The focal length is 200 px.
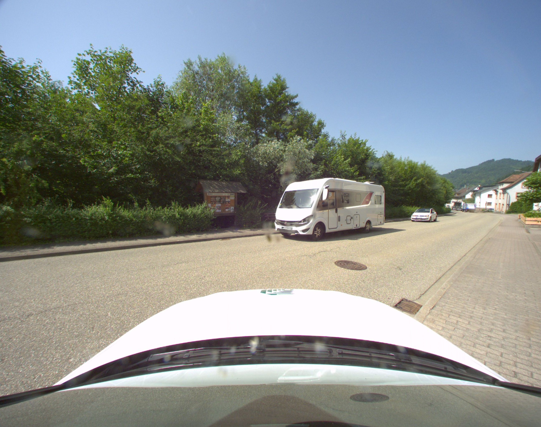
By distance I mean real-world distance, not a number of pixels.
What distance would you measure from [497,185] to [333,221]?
106056 mm

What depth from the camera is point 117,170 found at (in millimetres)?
8673

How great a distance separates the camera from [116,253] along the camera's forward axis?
5.92m

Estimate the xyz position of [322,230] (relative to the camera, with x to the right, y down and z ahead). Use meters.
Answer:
(2.09, 0.79, 8.79)

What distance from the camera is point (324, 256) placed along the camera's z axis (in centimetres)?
605

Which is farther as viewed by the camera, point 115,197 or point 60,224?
point 115,197

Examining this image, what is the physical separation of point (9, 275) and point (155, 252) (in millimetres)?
2631

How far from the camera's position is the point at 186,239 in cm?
807

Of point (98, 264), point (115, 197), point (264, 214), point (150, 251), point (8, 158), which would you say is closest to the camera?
point (98, 264)

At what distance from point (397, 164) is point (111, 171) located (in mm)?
40441

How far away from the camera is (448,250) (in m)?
7.51

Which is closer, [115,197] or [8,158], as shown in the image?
[8,158]

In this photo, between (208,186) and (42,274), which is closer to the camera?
(42,274)

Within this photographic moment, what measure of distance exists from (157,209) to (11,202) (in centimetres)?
456

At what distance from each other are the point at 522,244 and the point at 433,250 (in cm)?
496

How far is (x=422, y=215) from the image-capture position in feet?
68.9

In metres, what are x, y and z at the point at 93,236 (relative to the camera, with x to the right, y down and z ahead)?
(-6.46, 0.86, 7.24)

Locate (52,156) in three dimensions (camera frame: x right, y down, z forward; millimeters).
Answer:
(-9777, -2453, 8925)

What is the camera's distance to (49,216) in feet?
21.2

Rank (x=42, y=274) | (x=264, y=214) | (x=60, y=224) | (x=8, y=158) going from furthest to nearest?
(x=264, y=214) > (x=8, y=158) > (x=60, y=224) > (x=42, y=274)

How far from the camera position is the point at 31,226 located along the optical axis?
6.27m

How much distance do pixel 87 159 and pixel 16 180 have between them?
193 cm

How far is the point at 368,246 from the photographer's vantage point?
751 cm
